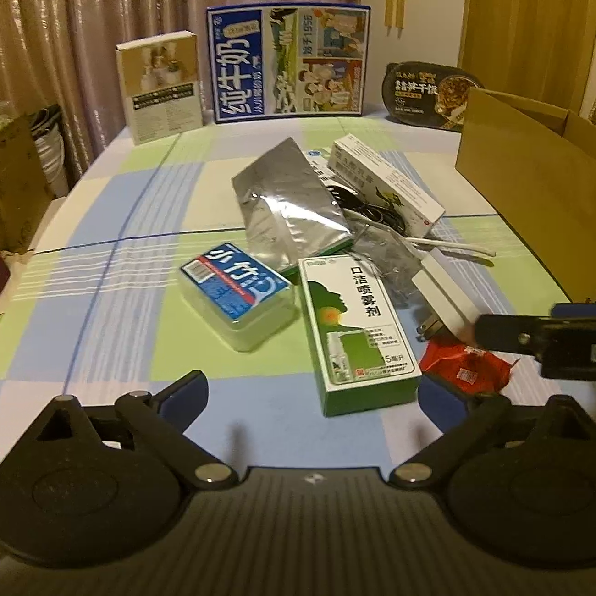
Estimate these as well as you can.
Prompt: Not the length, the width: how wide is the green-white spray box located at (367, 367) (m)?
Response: About 0.057 metres

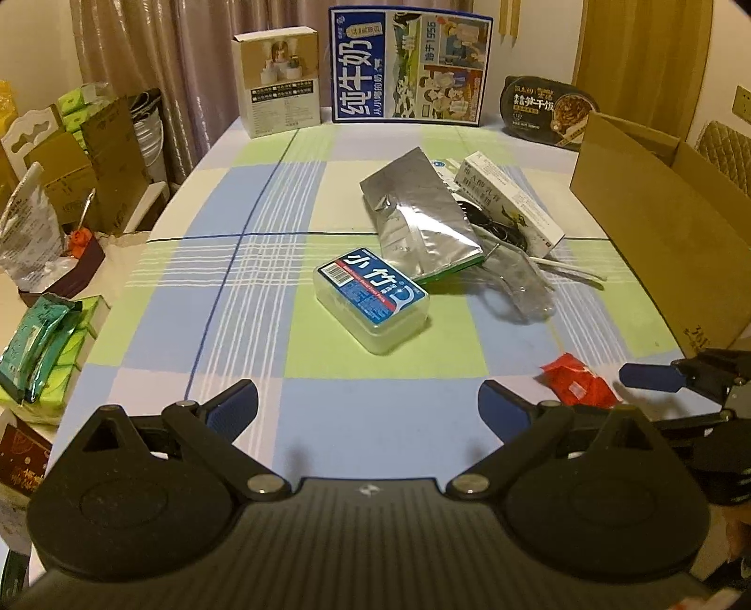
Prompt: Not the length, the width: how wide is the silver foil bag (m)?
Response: About 0.080 metres

